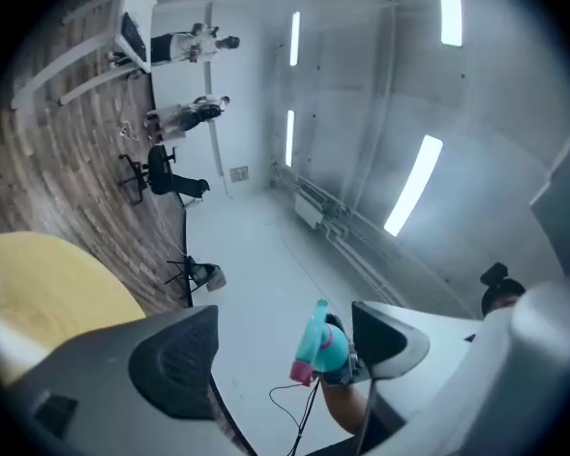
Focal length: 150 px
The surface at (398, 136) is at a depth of 1.690 m.
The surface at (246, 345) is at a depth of 1.806 m.
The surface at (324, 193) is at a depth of 3.136 m.
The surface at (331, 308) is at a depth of 2.230 m.
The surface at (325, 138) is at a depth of 2.954 m.
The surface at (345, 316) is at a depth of 2.120 m.
